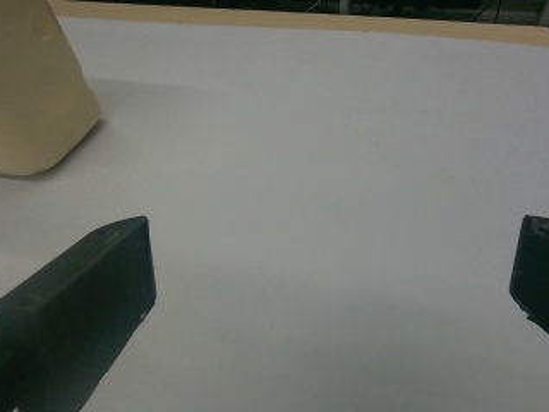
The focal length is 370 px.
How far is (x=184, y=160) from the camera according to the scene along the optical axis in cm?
25.0

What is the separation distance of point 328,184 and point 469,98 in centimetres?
13.6

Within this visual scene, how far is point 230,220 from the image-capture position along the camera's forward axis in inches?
8.28

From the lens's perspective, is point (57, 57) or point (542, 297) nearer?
point (542, 297)

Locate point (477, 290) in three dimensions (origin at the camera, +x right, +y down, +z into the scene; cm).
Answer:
(9.4, 3.9, 16.6)

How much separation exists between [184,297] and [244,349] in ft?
0.132

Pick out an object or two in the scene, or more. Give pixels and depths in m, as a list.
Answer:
- cup (6, 84): 0.212 m

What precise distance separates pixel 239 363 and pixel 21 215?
0.548 feet

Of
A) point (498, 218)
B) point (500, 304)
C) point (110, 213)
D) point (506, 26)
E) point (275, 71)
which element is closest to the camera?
point (500, 304)

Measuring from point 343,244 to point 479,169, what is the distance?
10.1cm

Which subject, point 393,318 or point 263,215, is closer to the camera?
point 393,318

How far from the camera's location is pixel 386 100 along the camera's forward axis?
0.897 ft

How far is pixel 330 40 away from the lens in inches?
13.63

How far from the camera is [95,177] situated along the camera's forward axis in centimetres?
24.7

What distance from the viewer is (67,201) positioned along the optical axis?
0.234 meters

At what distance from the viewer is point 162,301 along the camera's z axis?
181mm

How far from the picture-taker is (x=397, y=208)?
0.668 ft

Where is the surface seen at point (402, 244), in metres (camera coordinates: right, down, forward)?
(0.066, 0.020, 0.188)
